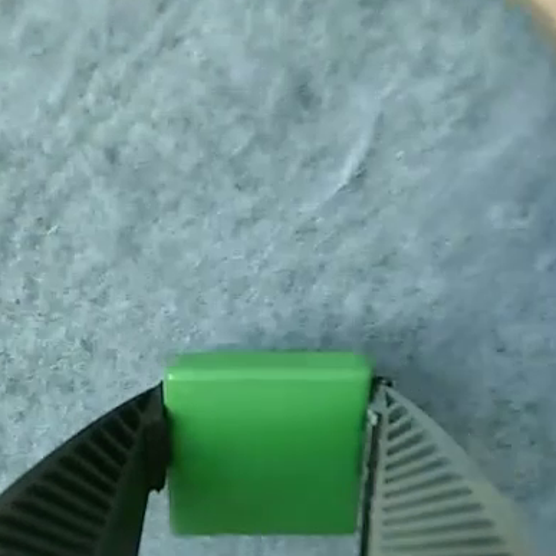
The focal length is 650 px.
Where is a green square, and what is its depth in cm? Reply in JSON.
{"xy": [267, 425], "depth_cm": 12.0}
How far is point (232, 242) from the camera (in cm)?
12.5
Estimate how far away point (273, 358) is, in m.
0.122
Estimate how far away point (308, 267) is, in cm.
12.7
